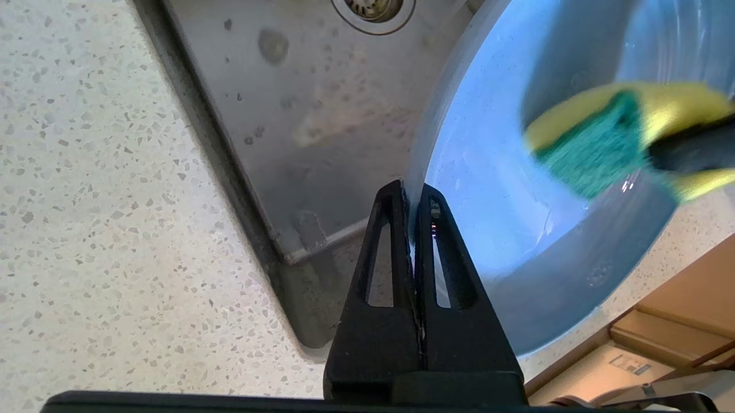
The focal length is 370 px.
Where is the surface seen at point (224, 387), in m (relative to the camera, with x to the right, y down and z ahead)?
(-0.088, 0.108, 0.226)

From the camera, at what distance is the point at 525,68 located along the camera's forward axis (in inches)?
5.87

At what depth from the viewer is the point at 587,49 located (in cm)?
16.3

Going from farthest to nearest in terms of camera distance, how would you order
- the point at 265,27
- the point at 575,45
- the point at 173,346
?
the point at 265,27 > the point at 173,346 > the point at 575,45

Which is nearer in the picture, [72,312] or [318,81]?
[72,312]

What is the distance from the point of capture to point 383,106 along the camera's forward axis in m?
0.47

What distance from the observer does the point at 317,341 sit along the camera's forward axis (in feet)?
0.80

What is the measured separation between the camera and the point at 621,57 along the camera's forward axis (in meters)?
0.17

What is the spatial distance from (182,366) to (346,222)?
0.869 feet

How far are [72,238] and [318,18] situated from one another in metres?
0.35

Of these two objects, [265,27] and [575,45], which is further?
[265,27]

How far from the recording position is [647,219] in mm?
207

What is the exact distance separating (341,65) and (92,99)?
0.30m

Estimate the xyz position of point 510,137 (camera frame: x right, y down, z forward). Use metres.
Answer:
(0.064, -0.034, 0.165)

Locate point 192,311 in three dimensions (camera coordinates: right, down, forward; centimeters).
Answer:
(-10.4, 5.9, 22.1)

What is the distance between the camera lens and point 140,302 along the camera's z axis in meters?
0.21

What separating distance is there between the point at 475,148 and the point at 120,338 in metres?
0.22

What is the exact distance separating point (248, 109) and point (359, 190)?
6.37 inches

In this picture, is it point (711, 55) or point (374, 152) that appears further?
point (374, 152)

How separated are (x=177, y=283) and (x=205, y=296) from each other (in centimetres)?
1.8

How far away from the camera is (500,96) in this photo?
15.0 cm

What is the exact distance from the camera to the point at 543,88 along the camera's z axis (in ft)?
0.53

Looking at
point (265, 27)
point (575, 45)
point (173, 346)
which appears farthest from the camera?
point (265, 27)
